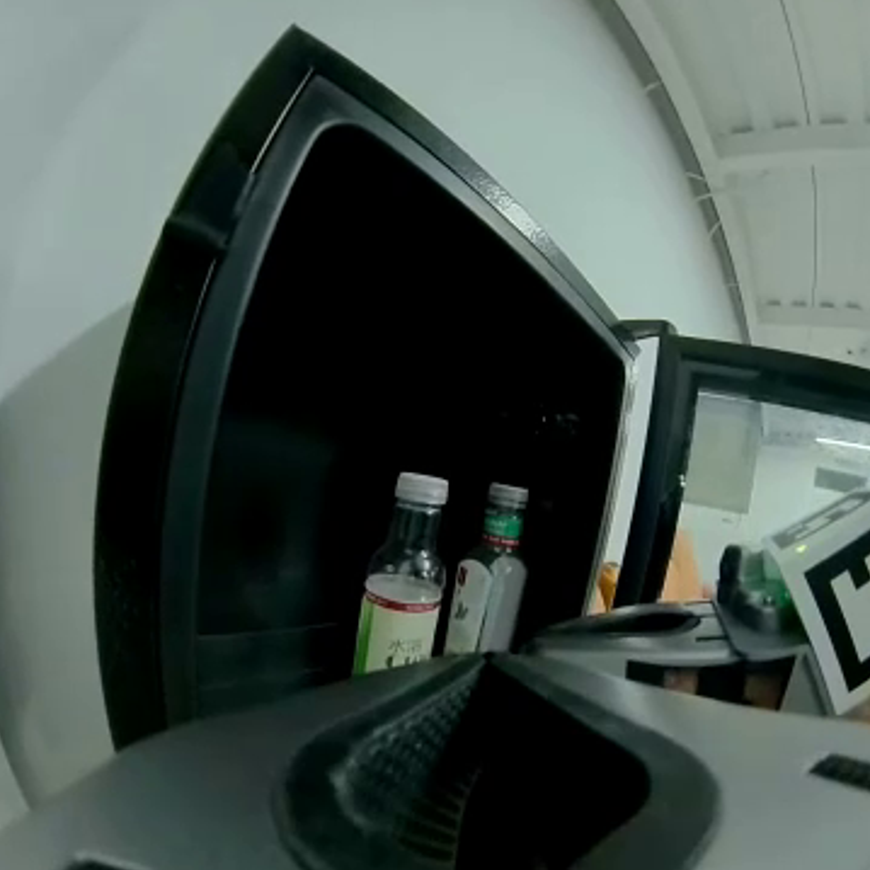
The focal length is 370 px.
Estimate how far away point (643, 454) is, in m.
0.33
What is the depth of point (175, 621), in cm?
9.9
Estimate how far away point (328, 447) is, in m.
0.40
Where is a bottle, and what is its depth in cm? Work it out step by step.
Position in the image: (403, 592)
Endpoints: (367, 570), (443, 582)
Size in pixels = √((443 - 367)² + (582 - 570)²) = 77 px
True size ≈ 6.1 cm
Depth = focal length × true size / size in pixels = 370 × 6.1 / 77 = 29.3 cm
